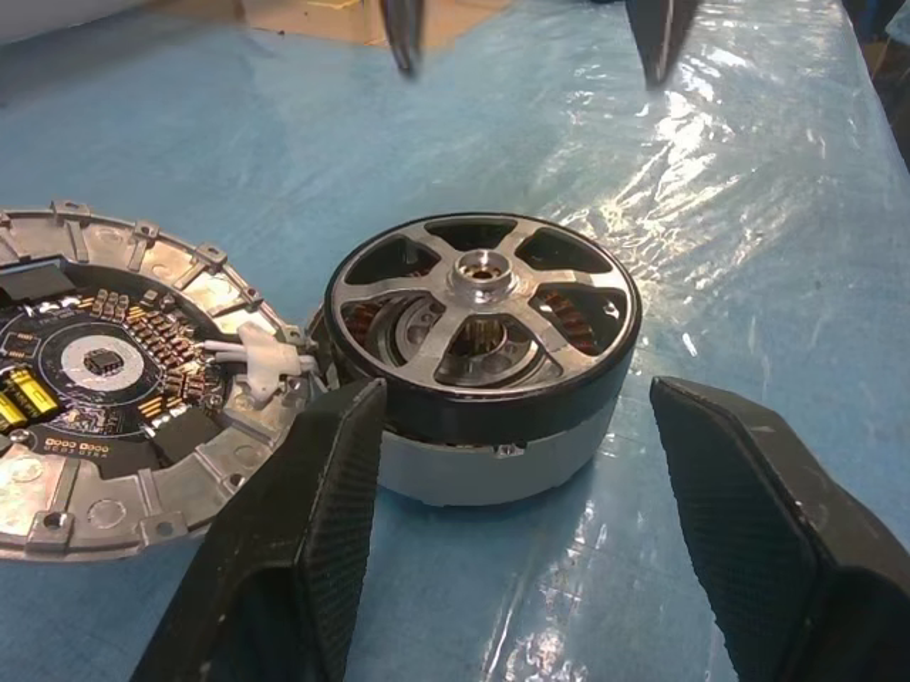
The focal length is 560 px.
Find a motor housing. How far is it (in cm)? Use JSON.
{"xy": [489, 462], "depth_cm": 14.1}
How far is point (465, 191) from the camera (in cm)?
30.8
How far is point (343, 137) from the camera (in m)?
0.369
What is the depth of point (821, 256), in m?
0.252
